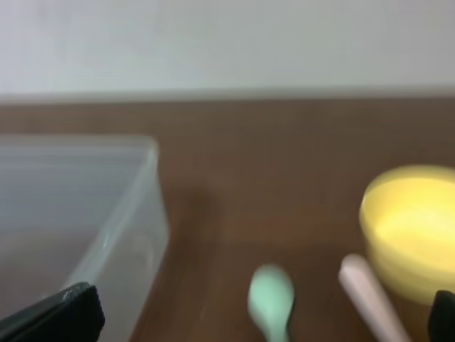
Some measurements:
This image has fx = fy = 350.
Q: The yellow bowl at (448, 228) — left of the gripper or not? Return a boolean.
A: False
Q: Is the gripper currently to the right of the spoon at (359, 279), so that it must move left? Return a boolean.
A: False
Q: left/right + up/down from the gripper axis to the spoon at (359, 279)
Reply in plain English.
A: The in-plane displacement from the gripper axis to the spoon at (359, 279) amounts to 7.8 cm right and 10.7 cm down.
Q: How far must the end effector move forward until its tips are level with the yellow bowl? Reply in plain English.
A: To be level with the yellow bowl, the gripper must still advance 20.2 cm.
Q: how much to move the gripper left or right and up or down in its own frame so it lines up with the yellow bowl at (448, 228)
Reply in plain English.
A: In the tool frame, pointing the fingers straight at the yellow bowl at (448, 228) calls for a shift of 17.2 cm right and 9.3 cm down.
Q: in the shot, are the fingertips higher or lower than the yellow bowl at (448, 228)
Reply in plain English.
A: The fingertips are lower in the shot.
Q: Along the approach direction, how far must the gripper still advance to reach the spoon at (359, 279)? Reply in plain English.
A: Depth-wise, along the approach, the spoon at (359, 279) lies in front of the fingers by 14.8 cm.
